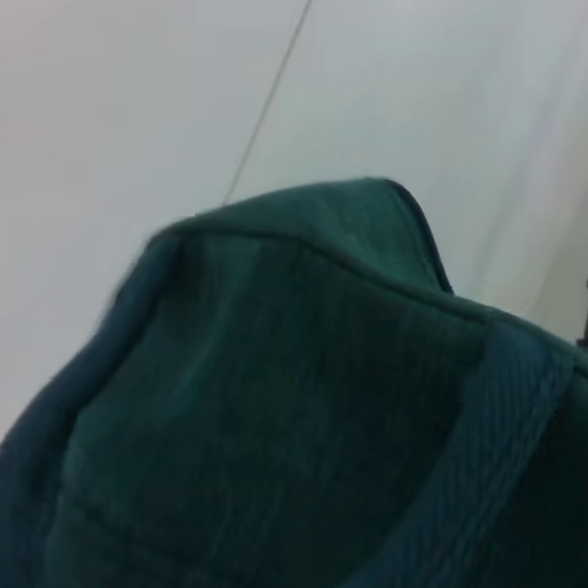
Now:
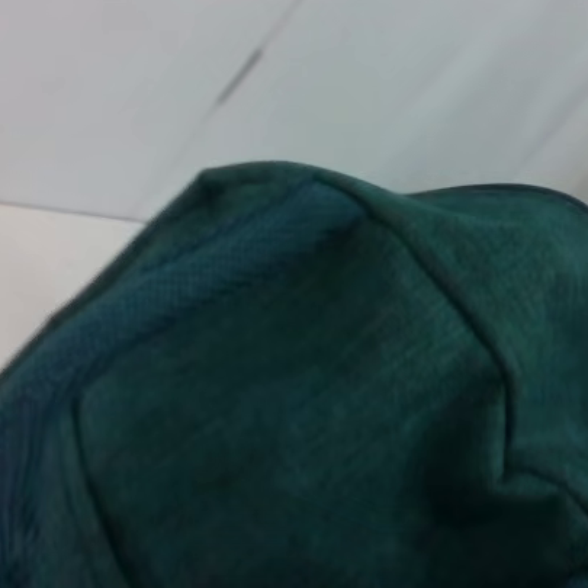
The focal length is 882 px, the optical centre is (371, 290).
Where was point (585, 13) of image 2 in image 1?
[470, 156]
